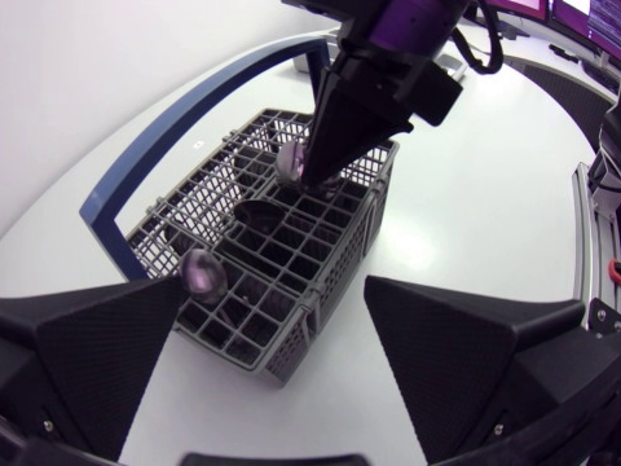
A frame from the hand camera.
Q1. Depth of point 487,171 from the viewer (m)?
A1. 0.382 m.

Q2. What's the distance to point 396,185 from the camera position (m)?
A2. It's about 0.374 m away.

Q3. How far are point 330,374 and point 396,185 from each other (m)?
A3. My estimate is 0.248 m.

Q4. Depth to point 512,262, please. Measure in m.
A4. That's 0.295 m.

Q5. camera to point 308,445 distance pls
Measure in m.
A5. The depth is 0.208 m.

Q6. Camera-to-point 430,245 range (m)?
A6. Point 430,245 sits about 0.319 m away.

